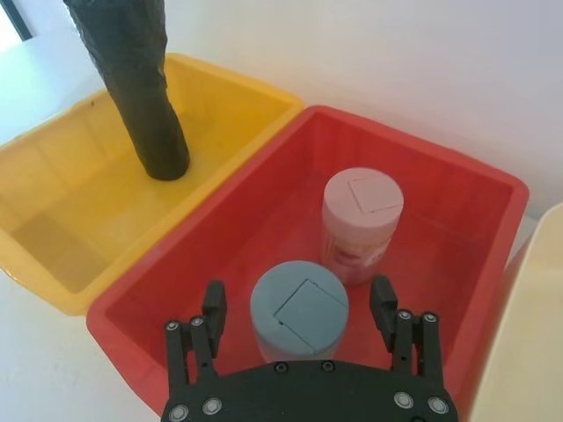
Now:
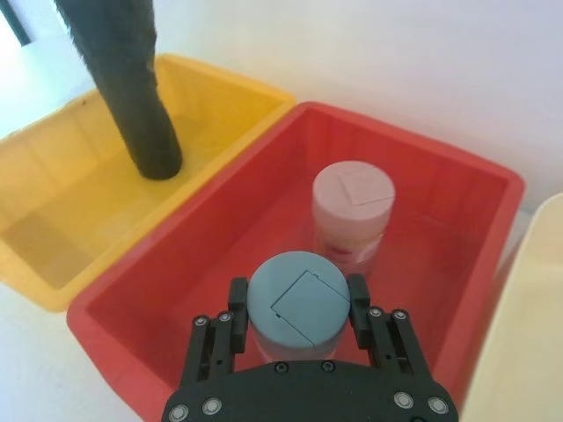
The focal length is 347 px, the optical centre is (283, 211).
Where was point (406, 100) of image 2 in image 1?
[413, 105]
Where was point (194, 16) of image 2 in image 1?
[201, 15]
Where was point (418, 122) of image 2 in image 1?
[424, 126]
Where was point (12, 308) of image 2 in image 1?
[26, 308]
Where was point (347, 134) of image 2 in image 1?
[355, 139]
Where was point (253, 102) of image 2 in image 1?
[261, 104]
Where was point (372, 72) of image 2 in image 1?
[380, 76]
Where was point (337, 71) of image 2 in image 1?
[344, 74]
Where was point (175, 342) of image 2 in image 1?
hidden
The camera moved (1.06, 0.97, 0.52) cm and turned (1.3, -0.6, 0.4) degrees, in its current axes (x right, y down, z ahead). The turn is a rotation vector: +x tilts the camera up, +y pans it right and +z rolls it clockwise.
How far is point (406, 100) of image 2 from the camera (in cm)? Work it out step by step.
Same point in image 1: (413, 105)
Lens distortion: small
Without the rotation = (413, 105) rotated by (-1.3, 0.6, -0.4) degrees = (416, 112)
Disparity in y = 112 - 100 = 12 px
Pixels from centre = 112 - 211 = -99 px
Depth = (focal length * move down - pixels from centre * move ahead) / disparity = (347 * 0.97 - (-99) * 0.52) / 12 = (336.59 - (-51.48)) / 12 = 388.07 / 12 = 32.3 cm
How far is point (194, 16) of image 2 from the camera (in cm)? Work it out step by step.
Same point in image 1: (201, 15)
Lens distortion: small
Without the rotation = (201, 15) rotated by (-1.3, 0.6, -0.4) degrees = (204, 26)
Disparity in x = 204 - 194 = 10 px
Pixels from centre = 204 - 283 = -79 px
Depth = (focal length * move right - pixels from centre * move ahead) / disparity = (347 * 1.06 - (-79) * 0.52) / 10 = (367.82 - (-41.08)) / 10 = 408.9 / 10 = 40.9 cm
